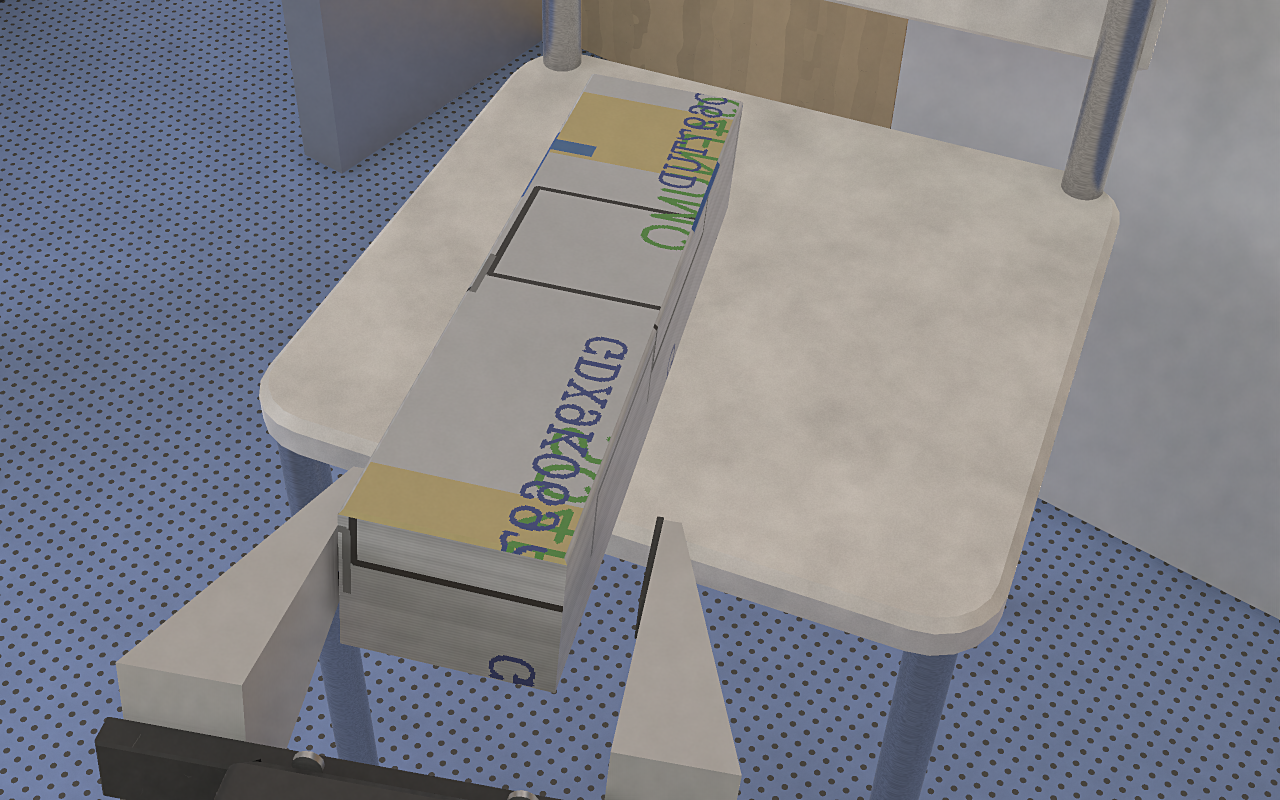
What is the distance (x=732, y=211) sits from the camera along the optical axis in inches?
41.19

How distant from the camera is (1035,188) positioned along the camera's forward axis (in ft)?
3.516

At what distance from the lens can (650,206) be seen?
38.3 cm

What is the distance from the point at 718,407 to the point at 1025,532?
18.4 cm

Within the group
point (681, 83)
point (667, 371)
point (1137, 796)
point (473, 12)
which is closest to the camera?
point (667, 371)

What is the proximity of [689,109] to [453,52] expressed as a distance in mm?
1520

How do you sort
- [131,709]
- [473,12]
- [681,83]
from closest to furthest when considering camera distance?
[131,709]
[681,83]
[473,12]

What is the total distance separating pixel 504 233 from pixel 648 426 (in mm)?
55

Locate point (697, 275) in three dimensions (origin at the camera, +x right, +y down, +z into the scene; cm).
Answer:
(1.5, -3.2, 40.6)

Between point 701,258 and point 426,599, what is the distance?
146 millimetres

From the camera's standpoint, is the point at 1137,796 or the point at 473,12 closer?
the point at 1137,796

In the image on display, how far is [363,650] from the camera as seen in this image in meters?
1.353

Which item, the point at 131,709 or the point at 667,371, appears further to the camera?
the point at 667,371

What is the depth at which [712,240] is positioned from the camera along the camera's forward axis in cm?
42.7

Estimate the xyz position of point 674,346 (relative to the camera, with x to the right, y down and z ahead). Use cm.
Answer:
(0.8, -1.3, 38.6)

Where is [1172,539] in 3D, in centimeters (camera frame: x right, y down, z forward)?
(47.1, 12.3, 141.7)

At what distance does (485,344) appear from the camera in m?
0.331

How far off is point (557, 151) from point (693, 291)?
0.049 metres

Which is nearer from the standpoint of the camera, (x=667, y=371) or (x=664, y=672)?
(x=664, y=672)

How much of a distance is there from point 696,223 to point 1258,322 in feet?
3.199

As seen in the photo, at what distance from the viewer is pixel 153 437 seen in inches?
59.99

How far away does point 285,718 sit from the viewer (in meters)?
0.279

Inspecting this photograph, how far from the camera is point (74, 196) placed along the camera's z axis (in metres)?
1.785
